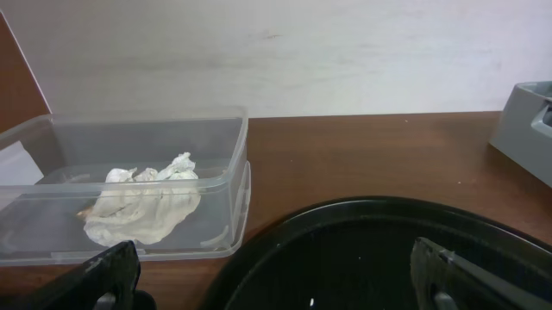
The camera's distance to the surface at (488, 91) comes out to 58.2 cm.
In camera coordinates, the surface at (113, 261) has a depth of 8.1 cm.
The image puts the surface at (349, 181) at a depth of 41.2 cm.
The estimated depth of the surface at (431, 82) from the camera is 57.8 cm.
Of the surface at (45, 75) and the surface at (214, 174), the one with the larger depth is the surface at (45, 75).
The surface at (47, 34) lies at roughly 56.0 cm from the camera.
